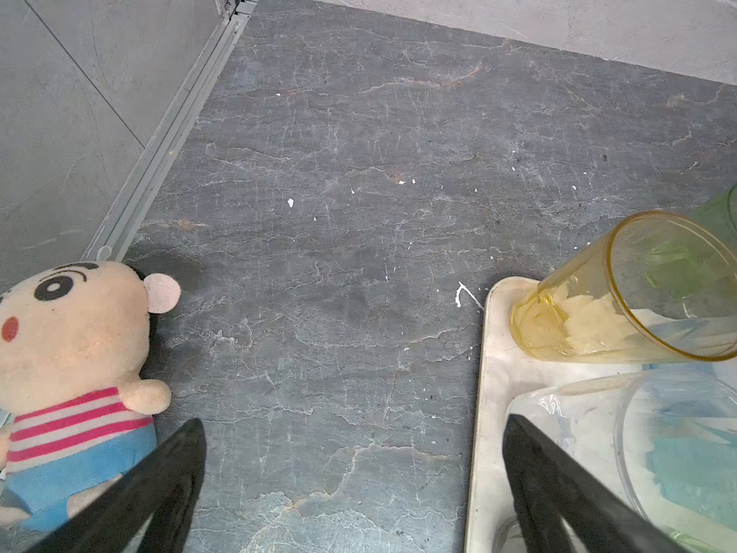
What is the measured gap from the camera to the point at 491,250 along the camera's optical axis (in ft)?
1.103

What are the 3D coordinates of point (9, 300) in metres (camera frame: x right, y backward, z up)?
(-0.249, -0.204, -0.016)

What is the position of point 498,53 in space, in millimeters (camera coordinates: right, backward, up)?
(182, -432, 293)

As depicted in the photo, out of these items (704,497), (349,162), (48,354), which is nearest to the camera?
(704,497)

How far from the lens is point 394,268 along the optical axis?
32.2 centimetres

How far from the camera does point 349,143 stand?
36.8 cm

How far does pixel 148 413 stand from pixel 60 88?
308 mm

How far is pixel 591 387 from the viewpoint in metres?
0.191

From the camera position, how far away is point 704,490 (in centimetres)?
16.5

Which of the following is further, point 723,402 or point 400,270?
point 400,270

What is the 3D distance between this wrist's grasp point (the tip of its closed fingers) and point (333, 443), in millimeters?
195

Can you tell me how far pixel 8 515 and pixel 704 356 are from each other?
1.315 ft

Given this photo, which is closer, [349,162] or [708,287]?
[708,287]

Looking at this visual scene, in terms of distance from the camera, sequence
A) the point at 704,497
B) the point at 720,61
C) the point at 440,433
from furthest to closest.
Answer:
the point at 720,61
the point at 440,433
the point at 704,497

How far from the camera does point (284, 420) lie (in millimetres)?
272

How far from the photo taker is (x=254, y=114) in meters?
0.372

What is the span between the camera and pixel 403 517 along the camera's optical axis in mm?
257

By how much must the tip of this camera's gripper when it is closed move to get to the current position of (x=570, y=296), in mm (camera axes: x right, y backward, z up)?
(139, -117, 35)

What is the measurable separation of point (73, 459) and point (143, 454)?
4.0 centimetres

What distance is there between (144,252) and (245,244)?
0.339ft

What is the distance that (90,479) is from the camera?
0.198 metres

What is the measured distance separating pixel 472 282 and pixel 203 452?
280 millimetres

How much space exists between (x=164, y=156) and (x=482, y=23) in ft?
1.535

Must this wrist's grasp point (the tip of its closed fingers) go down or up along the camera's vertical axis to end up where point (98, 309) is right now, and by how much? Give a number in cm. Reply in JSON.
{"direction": "up", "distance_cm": 2.5}

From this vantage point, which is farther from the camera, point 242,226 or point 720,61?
point 720,61

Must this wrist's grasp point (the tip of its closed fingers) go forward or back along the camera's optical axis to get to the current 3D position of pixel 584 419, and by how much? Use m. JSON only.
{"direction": "forward", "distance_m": 0.086}

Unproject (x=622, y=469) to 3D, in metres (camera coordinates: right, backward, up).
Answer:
(0.116, -0.149, -0.083)
